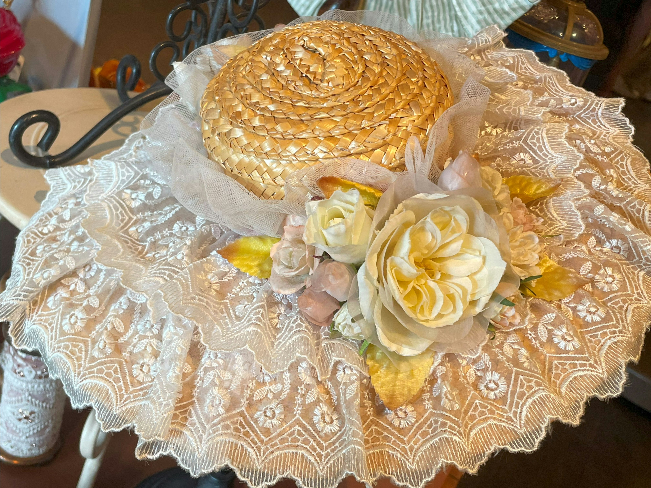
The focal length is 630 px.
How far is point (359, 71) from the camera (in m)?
0.456
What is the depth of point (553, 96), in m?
0.554
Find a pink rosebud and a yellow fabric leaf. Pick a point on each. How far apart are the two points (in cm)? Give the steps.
Pink rosebud: pixel (333, 278), depth: about 40.6 cm
Yellow fabric leaf: pixel (554, 282), depth: about 44.7 cm
Offset in the image plane: about 15.7 cm
Depth offset = 44.7 - 40.6 = 4.1 cm
Straight-line distance = sqrt(offset in the image plane^2 + depth offset^2) = sqrt(15.7^2 + 4.1^2) = 16.2 cm
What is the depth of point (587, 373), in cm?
42.7
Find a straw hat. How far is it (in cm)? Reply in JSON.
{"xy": [319, 103], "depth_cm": 43.9}
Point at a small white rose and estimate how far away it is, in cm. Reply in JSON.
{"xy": [292, 258], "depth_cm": 43.0}
